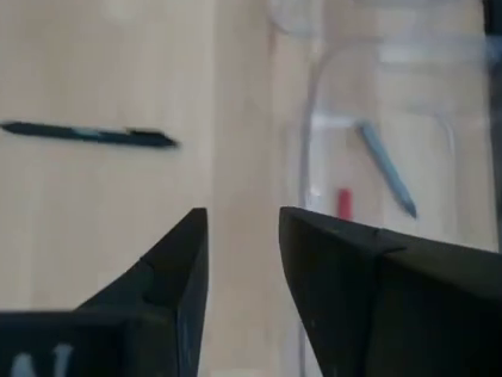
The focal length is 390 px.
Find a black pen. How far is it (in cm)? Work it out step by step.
Pixel: (131, 137)
Endpoints: (0, 127), (174, 140)
Size in the image = sqrt((174 - 0)^2 + (140 - 127)^2) = 174 px
Physical size ≈ 14.2 cm
Distance = focal length * physical size / size in the image = 390 * 14.2 / 174 = 31.8 cm
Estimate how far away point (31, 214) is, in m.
0.309
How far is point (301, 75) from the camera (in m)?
0.330
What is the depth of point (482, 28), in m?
0.339
